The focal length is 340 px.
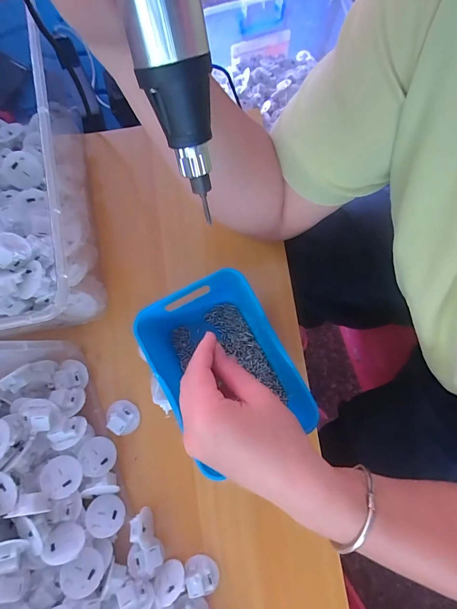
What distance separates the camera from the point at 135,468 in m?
0.337

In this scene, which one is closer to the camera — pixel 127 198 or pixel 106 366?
pixel 106 366

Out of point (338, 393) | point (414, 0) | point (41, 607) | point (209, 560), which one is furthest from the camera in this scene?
point (338, 393)

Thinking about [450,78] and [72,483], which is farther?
[72,483]

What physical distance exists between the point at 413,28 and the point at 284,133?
101mm

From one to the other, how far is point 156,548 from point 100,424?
0.397ft

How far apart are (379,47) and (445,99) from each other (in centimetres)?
4.9

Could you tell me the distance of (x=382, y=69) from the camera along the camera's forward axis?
0.674 ft

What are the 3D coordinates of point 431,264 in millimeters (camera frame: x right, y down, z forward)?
(151, -30, 256)

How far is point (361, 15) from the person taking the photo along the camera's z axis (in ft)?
0.688

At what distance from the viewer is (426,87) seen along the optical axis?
0.198 metres

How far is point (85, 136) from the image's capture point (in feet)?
1.313

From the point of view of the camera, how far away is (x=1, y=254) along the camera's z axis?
0.897ft

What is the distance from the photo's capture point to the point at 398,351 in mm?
578

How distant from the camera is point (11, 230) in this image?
306mm

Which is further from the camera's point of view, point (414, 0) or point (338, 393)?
point (338, 393)

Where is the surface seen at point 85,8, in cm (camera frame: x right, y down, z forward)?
(-5.3, -10.9, 12.6)

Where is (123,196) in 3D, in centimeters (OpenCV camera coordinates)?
(-13.8, -14.2, 45.0)

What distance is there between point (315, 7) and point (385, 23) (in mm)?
951

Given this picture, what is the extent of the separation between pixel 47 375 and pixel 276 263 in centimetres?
24.7

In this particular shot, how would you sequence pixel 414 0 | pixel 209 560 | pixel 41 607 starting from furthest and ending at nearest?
pixel 209 560
pixel 41 607
pixel 414 0

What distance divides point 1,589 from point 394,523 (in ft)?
0.944

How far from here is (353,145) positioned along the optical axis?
0.763ft
